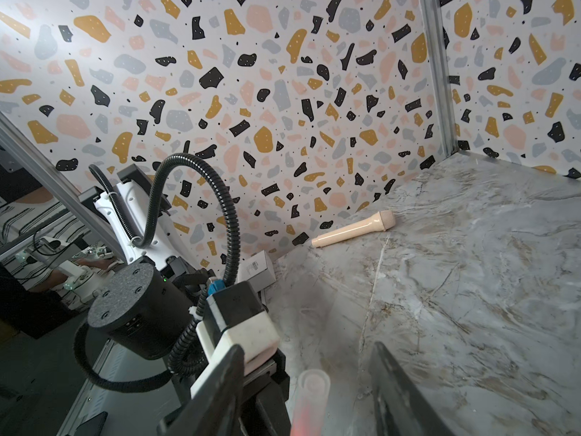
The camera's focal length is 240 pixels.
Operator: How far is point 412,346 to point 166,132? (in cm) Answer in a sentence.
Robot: The straight-line distance between point 412,346 and point 166,132 is 70.1 centimetres.
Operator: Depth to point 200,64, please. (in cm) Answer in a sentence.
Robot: Looking through the camera, point 200,64 is about 60.6 centimetres away.
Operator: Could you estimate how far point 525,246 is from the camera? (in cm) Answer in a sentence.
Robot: The distance from the camera to point 525,246 is 41.4 centimetres.
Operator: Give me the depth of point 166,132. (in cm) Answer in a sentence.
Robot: Relative to the camera, point 166,132 sits at a depth of 64.6 centimetres.
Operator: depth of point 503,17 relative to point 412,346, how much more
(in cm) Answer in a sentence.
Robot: The distance from the camera to point 503,17 exceeds that to point 412,346 by 9.1 centimetres.
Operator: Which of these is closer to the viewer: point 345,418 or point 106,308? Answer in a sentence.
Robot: Depth-wise, of point 345,418 and point 106,308, the nearer is point 106,308.
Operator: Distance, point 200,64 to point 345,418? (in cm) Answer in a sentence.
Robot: As the crow flies, point 200,64 to point 345,418 is 73.4 centimetres.
